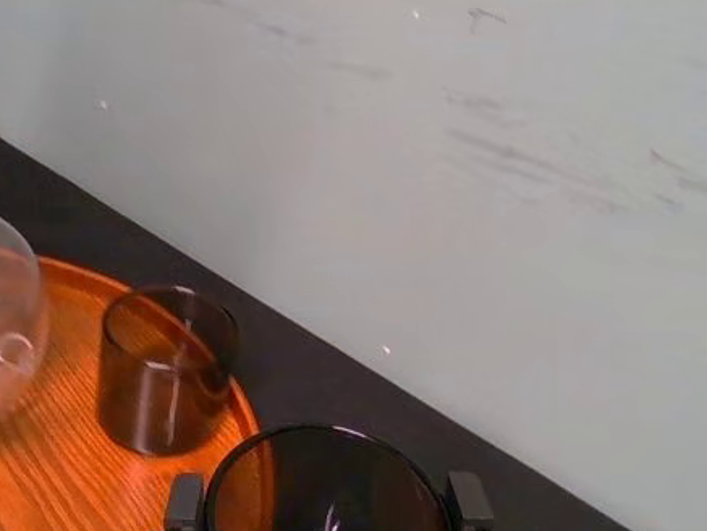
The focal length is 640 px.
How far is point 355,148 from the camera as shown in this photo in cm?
39.8

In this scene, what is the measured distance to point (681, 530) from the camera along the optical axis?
0.352m

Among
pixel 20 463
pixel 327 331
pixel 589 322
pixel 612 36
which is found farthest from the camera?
pixel 327 331

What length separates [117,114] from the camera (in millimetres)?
504

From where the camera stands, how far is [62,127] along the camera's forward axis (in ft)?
1.783

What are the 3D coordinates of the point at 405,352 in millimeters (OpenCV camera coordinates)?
(33, 57, 416)

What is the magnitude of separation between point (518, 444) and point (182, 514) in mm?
280

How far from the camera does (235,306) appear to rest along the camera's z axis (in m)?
0.449

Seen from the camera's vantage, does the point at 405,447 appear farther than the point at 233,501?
Yes

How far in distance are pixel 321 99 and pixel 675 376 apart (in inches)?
9.98

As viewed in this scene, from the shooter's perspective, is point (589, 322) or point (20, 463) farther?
point (589, 322)

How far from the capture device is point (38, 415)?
30.4cm

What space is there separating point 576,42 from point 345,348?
23.4cm

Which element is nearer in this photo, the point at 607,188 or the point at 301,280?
the point at 607,188

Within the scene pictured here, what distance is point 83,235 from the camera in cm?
47.4

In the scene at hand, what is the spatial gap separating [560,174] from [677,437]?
15.1cm

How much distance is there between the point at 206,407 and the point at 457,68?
22.1 centimetres

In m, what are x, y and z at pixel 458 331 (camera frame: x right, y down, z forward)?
(0.063, 0.040, 0.393)

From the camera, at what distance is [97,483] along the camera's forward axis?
280 mm

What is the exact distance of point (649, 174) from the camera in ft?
1.044

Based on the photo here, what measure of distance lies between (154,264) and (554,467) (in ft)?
1.004

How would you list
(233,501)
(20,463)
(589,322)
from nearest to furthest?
(233,501), (20,463), (589,322)

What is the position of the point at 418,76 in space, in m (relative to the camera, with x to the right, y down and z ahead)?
(0.035, -0.105, 0.366)
